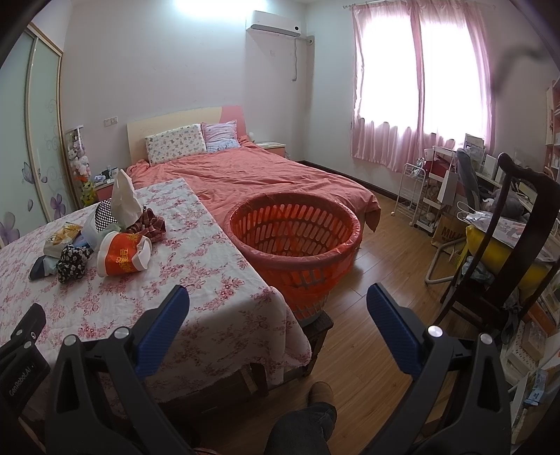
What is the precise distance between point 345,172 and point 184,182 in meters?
2.68

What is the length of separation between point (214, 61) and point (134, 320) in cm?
295.2

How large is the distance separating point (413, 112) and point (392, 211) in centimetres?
114.8

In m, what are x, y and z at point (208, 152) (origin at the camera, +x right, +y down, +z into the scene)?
(-0.795, -0.864, 2.239)

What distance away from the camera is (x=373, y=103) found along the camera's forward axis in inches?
83.42

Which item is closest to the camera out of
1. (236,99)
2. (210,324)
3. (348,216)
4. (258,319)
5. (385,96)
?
(210,324)

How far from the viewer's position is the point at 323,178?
4.719 ft

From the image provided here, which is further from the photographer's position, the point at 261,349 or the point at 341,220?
the point at 341,220

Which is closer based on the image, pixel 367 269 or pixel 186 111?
pixel 367 269

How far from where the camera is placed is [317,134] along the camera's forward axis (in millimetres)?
3090

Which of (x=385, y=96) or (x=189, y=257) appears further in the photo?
(x=385, y=96)

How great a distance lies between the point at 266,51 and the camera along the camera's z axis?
7.527 ft

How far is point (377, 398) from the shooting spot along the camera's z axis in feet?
2.02

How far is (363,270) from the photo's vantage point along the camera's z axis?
134.1 cm

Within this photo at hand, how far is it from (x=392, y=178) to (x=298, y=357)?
8.310 ft

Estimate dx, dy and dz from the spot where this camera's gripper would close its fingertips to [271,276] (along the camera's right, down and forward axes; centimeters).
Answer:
(-1.2, 4.1, 21.5)

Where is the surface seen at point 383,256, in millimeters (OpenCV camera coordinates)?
(773, 209, 1457)

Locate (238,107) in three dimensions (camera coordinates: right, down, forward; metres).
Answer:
(-0.528, -1.583, 2.479)

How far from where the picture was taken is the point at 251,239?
549 millimetres

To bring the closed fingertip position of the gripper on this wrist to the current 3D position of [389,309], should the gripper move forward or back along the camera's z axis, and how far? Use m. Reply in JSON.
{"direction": "back", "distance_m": 0.047}

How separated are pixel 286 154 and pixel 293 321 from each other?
10.695 feet

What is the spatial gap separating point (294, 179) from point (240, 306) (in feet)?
4.12

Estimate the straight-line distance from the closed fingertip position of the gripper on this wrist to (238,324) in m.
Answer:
0.16

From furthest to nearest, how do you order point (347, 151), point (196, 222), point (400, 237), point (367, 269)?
point (347, 151) > point (400, 237) > point (367, 269) > point (196, 222)

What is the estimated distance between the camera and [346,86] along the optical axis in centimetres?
235.8

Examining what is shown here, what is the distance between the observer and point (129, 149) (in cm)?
188.9

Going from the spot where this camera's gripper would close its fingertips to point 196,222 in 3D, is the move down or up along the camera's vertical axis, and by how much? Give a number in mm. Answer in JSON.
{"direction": "up", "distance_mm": 49}
